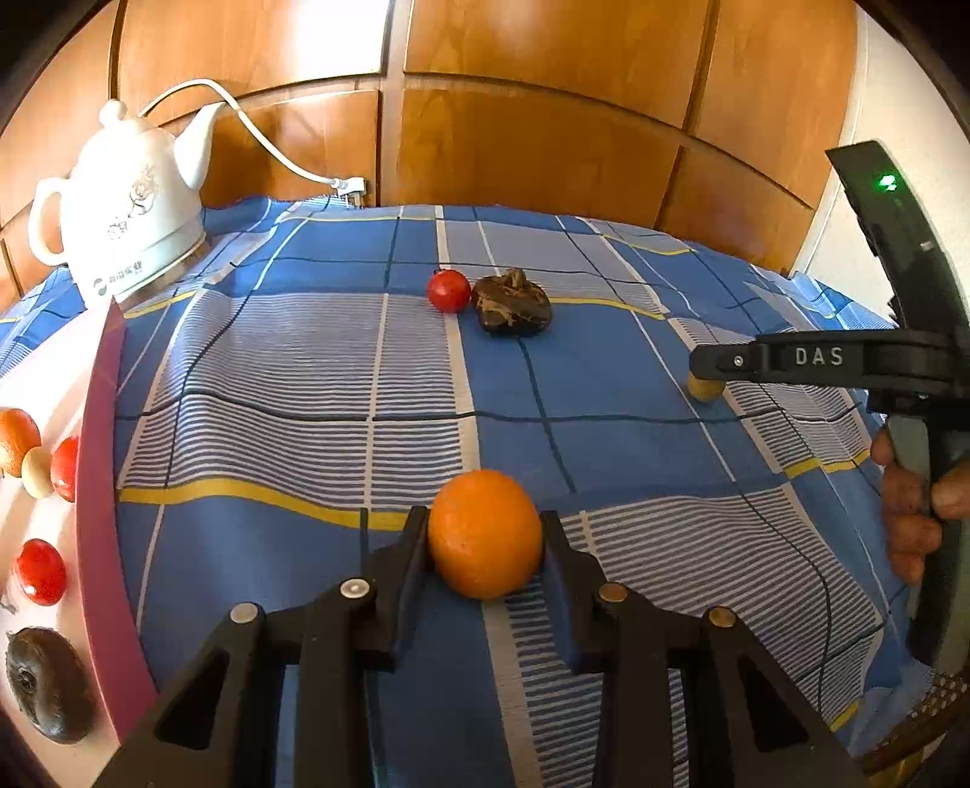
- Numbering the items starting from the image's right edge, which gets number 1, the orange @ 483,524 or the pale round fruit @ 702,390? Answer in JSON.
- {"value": "the pale round fruit"}
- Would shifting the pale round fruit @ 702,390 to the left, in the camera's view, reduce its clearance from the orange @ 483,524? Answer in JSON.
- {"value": "yes"}
